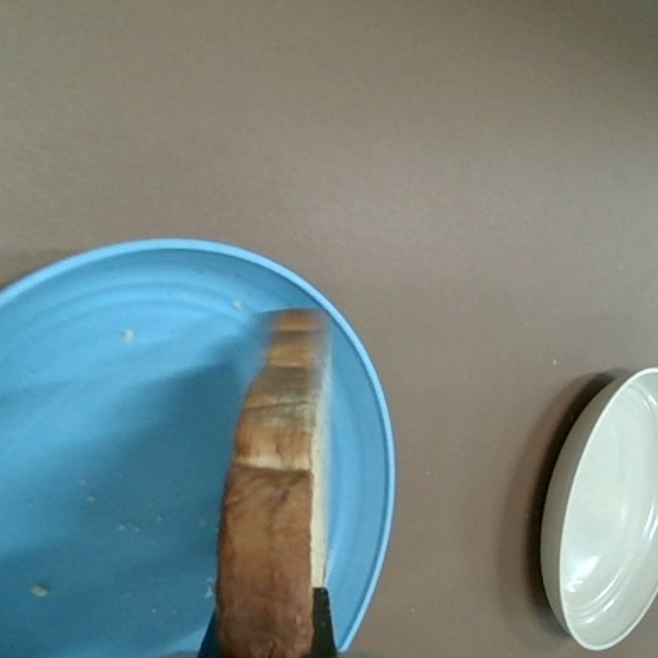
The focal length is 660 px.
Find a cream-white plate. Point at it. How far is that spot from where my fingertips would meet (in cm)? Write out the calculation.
Where the fingertips would meet: pixel (274, 625), depth ≈ 16.4 cm
Cream-white plate: pixel (619, 506), depth ≈ 49.4 cm
Ahead = object depth - fingertip depth = 49.4 - 16.4 = 33.0 cm
Right of the fingertips ≈ 24.1 cm
Down from the fingertips ≈ 3.6 cm
Distance = sqrt(ahead^2 + right^2 + down^2) = sqrt(33.0^2 + 24.1^2 + 3.6^2) = 41.0 cm
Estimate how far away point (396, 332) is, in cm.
31.4
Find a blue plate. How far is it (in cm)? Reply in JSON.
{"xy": [24, 471], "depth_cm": 19.7}
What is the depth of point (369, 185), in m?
0.290
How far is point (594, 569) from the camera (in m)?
0.479
